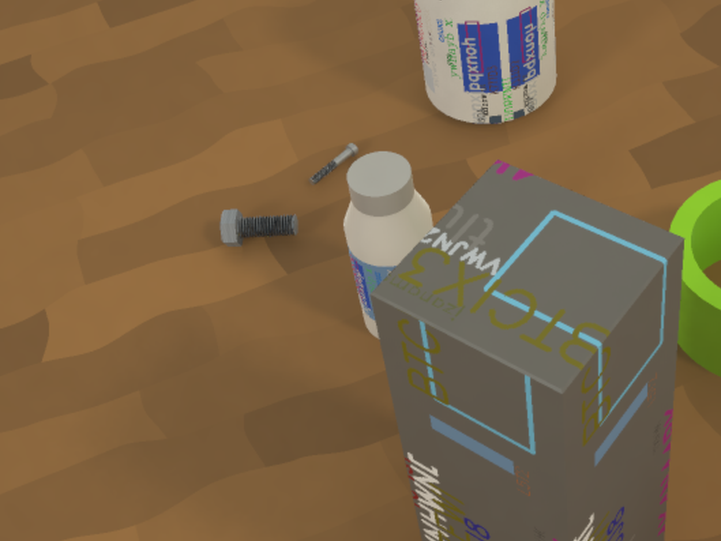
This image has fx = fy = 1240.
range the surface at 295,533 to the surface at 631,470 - 0.183 m
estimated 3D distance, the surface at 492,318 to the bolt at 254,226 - 0.326 m
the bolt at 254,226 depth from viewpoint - 0.683 m
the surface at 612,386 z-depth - 0.388 m
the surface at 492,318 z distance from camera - 0.375 m
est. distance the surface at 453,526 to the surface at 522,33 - 0.312 m
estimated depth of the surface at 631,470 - 0.443 m
